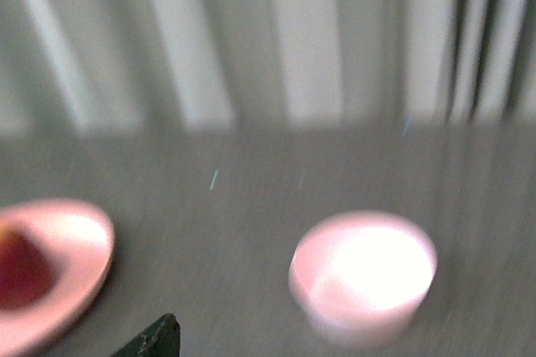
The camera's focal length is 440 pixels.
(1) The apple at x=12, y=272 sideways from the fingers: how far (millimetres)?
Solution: 283 millimetres left
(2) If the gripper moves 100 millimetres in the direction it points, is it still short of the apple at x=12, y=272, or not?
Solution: yep
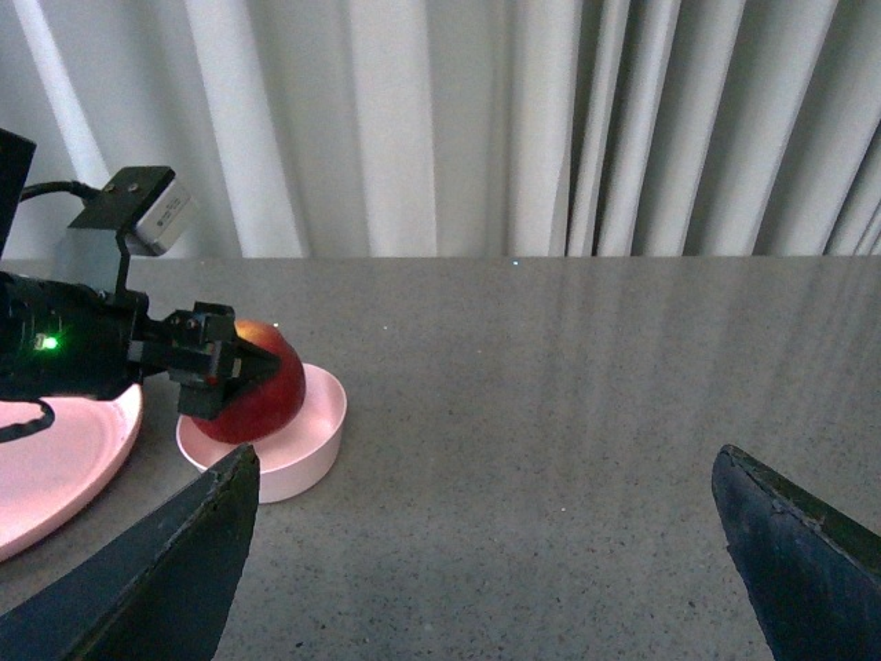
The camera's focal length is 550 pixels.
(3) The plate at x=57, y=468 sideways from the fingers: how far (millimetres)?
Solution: 292 millimetres left
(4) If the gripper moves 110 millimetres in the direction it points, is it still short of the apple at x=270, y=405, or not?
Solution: yep
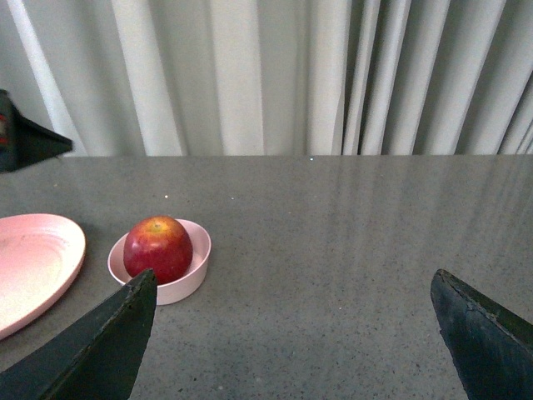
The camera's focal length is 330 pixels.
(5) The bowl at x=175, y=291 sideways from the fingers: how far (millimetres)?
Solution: 110 millimetres left
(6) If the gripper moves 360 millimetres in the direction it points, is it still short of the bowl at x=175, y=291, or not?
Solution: nope
